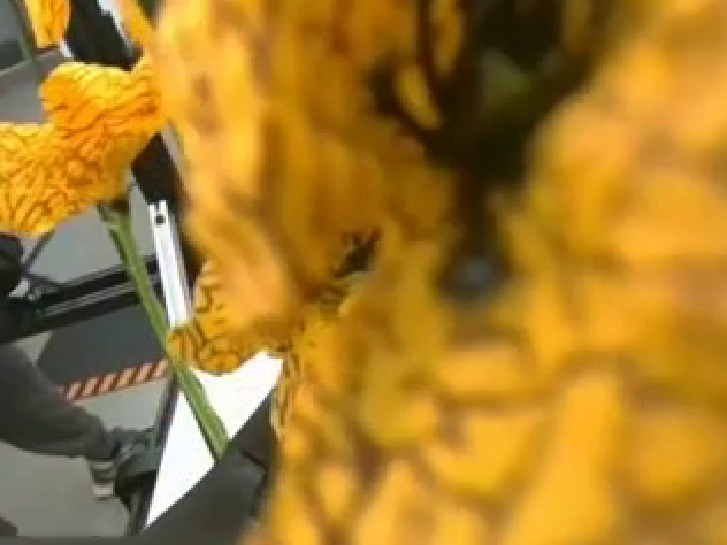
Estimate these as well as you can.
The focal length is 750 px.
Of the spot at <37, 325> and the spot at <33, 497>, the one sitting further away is the spot at <33, 497>.
